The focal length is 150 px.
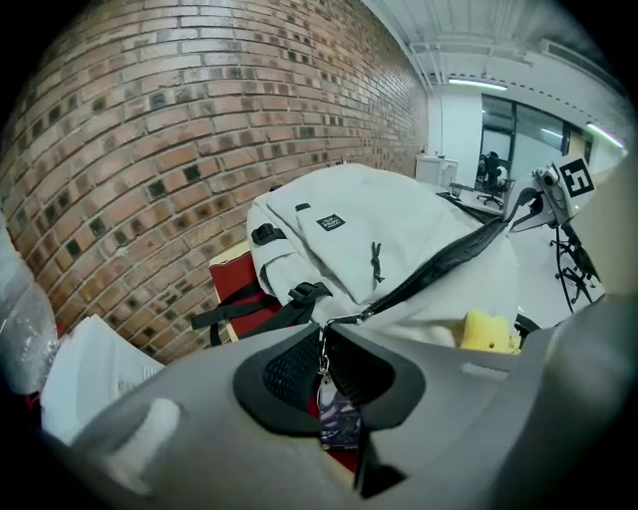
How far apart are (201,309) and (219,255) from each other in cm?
23.9

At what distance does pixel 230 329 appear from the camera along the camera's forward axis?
0.684 feet

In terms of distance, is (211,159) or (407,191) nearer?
(407,191)

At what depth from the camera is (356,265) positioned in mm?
189

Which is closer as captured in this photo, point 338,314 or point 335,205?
point 338,314

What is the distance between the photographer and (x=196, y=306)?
16.99 inches

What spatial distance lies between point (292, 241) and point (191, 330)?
1.934 ft

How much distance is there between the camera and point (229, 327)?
21.1 centimetres

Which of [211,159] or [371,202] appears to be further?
[211,159]

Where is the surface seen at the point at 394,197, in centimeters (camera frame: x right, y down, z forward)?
(14.1, -10.3, 26.8)

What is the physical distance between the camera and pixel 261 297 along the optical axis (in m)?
0.257

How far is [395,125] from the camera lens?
119.0cm

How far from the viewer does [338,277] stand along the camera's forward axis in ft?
0.578

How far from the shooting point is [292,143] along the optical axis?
0.527 meters

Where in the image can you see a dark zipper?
(439, 264)

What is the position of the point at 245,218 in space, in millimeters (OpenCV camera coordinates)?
(-268, -113, 496)

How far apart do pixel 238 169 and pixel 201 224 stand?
0.209m

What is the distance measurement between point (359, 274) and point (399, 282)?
5.1 centimetres
